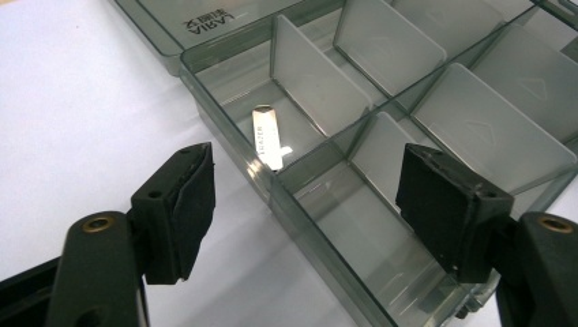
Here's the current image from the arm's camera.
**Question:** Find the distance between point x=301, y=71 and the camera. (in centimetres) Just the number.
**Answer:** 14.0

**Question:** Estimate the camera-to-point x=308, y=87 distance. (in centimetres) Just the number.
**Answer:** 14.3

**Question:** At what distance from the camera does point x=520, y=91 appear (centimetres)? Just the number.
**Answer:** 15.9

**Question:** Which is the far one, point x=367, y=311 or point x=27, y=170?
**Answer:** point x=27, y=170

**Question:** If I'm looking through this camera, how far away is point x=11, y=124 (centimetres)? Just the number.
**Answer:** 14.2

